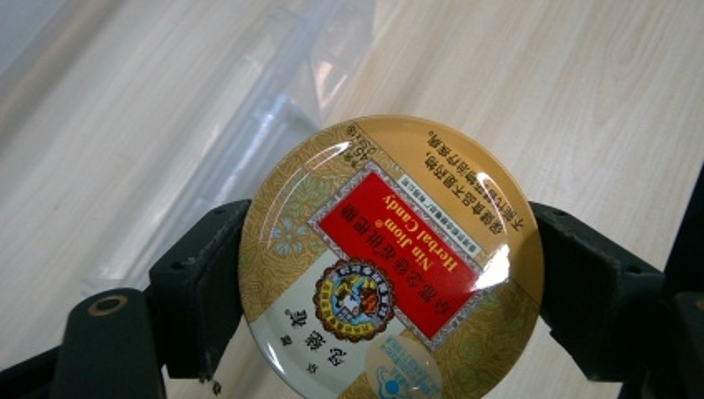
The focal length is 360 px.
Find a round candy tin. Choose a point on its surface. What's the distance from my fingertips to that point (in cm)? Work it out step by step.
Where the fingertips would meet: pixel (382, 223), depth ≈ 11.4 cm
Round candy tin: pixel (392, 251), depth ≈ 7.8 cm
Ahead = object depth − fingertip depth = 7.8 − 11.4 = -3.6 cm
Right of the fingertips ≈ -0.1 cm
Down from the fingertips ≈ 0.4 cm
Total distance = √(ahead² + right² + down²) = √((-3.6)² + (-0.1)² + 0.4²) = 3.6 cm
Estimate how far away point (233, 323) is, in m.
0.082
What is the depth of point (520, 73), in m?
0.247
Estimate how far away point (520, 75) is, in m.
0.247
